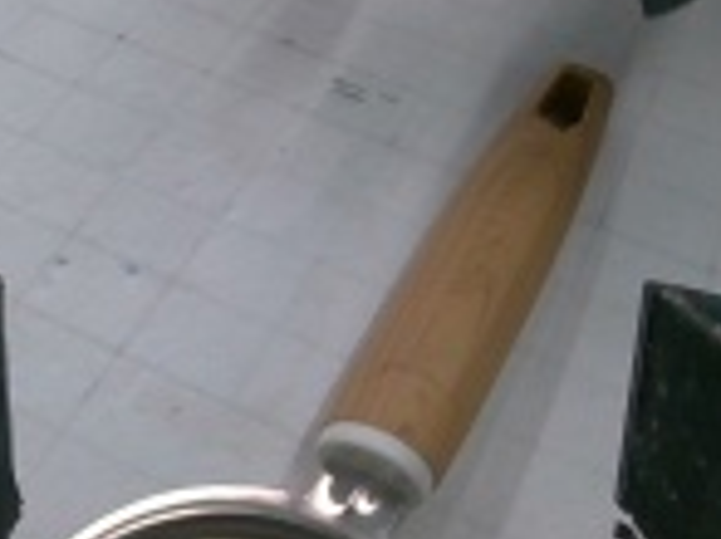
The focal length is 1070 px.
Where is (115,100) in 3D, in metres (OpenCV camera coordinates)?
(-0.056, -0.039, 0.240)

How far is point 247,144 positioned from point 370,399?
0.271 ft

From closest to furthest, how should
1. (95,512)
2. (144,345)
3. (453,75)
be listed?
1. (95,512)
2. (144,345)
3. (453,75)

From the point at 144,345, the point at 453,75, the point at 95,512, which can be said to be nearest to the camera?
the point at 95,512

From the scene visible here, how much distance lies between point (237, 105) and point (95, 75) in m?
0.034

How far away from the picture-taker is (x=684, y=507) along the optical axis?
0.322 ft

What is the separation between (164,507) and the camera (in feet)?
0.533

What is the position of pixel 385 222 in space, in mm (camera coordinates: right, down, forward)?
(4, -10, 228)

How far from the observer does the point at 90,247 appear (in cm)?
21.2

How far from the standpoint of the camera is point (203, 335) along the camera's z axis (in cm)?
20.2

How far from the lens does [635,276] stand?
22.9 cm

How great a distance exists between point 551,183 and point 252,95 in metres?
0.072

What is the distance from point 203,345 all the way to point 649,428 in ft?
0.361

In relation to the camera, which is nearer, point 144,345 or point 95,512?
point 95,512

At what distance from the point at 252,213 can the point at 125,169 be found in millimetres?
30

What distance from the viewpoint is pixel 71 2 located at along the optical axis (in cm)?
25.9

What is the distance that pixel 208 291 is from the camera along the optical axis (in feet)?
0.686

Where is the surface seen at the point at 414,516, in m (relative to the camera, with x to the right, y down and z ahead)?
(0.009, 0.043, 0.185)

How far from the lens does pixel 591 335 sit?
217mm

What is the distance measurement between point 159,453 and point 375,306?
0.054 metres

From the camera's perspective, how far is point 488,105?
0.842 ft

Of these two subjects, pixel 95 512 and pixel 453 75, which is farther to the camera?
pixel 453 75

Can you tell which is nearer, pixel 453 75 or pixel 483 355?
pixel 483 355
